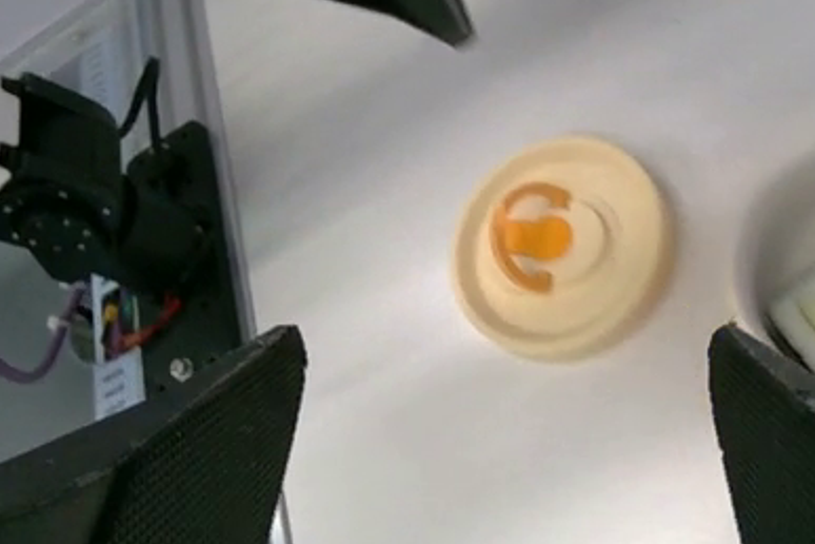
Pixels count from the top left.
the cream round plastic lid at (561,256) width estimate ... 11 cm
